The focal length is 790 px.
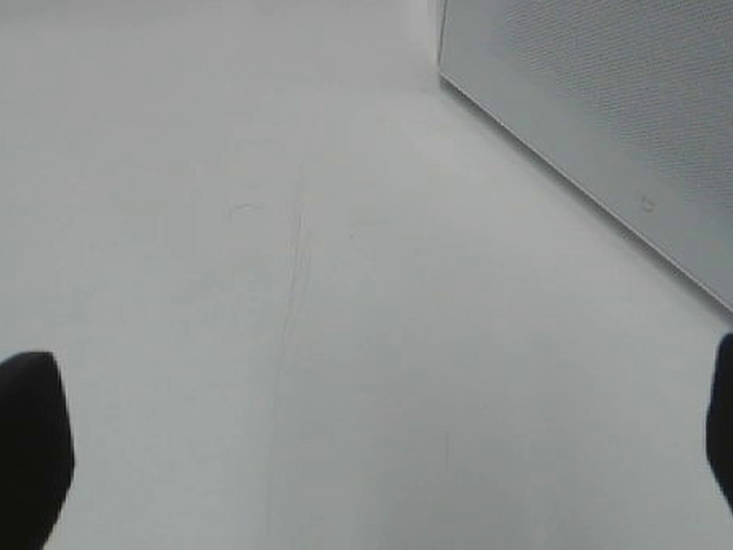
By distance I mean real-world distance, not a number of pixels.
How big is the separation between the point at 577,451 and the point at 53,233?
30.3 centimetres

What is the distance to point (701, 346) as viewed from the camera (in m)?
0.408

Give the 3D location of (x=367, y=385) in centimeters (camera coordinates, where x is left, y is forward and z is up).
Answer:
(-0.1, 39.6, -5.4)

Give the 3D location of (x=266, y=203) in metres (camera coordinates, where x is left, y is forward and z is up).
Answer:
(0.059, 0.467, 0.042)

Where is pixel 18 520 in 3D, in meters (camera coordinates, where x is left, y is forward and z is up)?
(0.046, 0.111, -0.032)

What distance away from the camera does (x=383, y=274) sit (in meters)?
0.436

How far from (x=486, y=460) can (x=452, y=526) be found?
0.034 m

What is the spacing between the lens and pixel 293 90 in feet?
1.732

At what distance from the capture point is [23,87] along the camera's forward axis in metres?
0.530

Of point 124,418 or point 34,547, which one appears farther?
point 124,418

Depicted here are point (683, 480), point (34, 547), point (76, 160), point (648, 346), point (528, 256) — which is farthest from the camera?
point (76, 160)

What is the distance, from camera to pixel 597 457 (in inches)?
14.72

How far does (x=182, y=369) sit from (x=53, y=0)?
34.2 cm

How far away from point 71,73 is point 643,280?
1.289 ft

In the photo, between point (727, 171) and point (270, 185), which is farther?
point (270, 185)

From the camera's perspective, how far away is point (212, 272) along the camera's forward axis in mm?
437

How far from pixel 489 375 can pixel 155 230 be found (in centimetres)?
20.4

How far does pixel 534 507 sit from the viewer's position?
360mm

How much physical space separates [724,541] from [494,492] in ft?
0.327

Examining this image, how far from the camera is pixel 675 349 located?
40.7 centimetres

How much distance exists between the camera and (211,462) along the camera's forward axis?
1.227 ft

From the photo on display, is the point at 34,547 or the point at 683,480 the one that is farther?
the point at 683,480

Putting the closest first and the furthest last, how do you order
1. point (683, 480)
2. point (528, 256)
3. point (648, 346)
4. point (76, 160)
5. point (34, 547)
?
point (34, 547) < point (683, 480) < point (648, 346) < point (528, 256) < point (76, 160)
